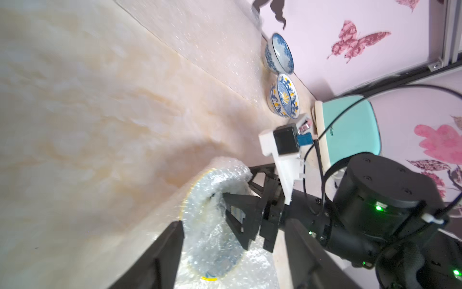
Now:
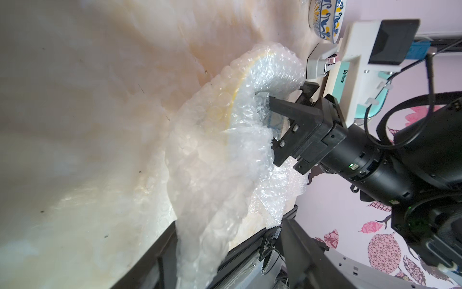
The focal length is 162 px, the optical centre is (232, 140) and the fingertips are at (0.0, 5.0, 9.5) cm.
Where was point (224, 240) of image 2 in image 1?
out of view
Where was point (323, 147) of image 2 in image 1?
[271, 225]
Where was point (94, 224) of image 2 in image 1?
out of view
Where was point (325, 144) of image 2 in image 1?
[272, 223]
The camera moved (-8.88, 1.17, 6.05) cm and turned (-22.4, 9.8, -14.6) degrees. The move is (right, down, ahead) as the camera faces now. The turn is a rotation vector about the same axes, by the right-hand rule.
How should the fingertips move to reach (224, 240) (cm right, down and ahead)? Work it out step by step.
In image 1: out of view, so can't triangulate
Depth ≈ 8.0 cm
Right of the camera ≈ -0.4 cm
Down from the camera ≈ 4.6 cm
Offset = (right, down, depth) - fingertips = (-0.4, 4.6, 8.0) - (0.0, 5.0, 9.5) = (-0.4, -0.4, -1.5) cm
Would closing now pinch that exact spot? maybe
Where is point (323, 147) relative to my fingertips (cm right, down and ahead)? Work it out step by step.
In image 1: (271, 225)
Lens distortion: small
Without the rotation = (271, 225) rotated by (22.4, -9.8, 14.6) degrees = (228, 157)
Shift in x = 228 - 323 = -95 px
Pixels from centre = 228 - 232 = -4 px
Depth = (focal length * move right - pixels from centre * move ahead) / shift = (162 * (-8.88) - (-4) * 6.05) / (-95) = (-1438.56 - (-24.2)) / (-95) = -1414.36 / (-95) = 14.9 cm
Right of the camera = (x - centre x) * depth / focal length = (323 - 232) * 14.9 / 162 = 8.4 cm
Down from the camera = (y - centre y) * depth / focal length = (147 - 140) * 14.9 / 162 = 0.6 cm
Offset = (right, down, depth) - fingertips = (8.4, 0.6, 14.9) - (0.0, 5.0, 9.5) = (8.4, -4.4, 5.4) cm
Would closing now pinch that exact spot? no
